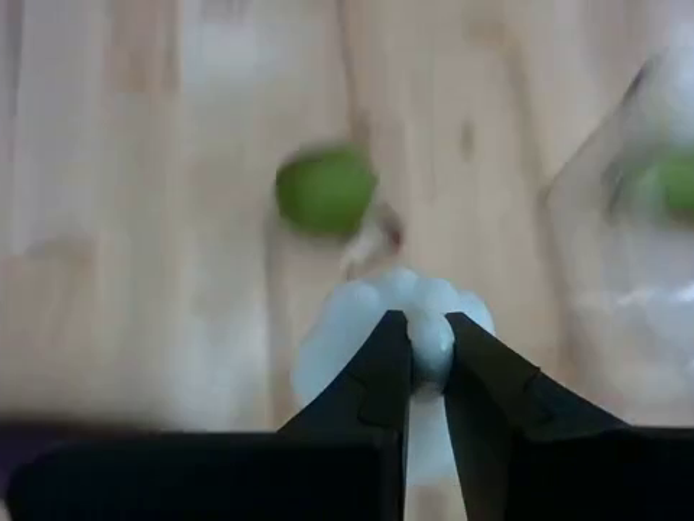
quick q: pixel (65, 298) under 10cm from the cam? Yes or no?

No

Pixel (506, 381) or pixel (174, 61), which one's closer? Reply in plain English.

Of pixel (174, 61) and pixel (506, 381), the shallower in depth is pixel (506, 381).

Say the depth of pixel (9, 290). A rough figure will do. Reply in plain English.

The distance from the camera to pixel (9, 290) is 25cm.

Please tell me the depth of pixel (544, 146) as seen from the camera. A rough figure will do. Reply in plain English.

The distance between the lens and pixel (544, 146) is 29cm.

how far is pixel (544, 146) from pixel (660, 97) in real life
A rough figure will do. Reply in plain English.

From pixel (660, 97) to pixel (544, 146) it is 10cm.

Depth estimate for pixel (357, 183), please. A rough figure will do. Reply in plain English.

Pixel (357, 183) is at a depth of 24cm.

what depth is pixel (660, 97) at
A rough figure will do. Reply in plain English.

Along the camera's viewing axis, pixel (660, 97) is 30cm out.

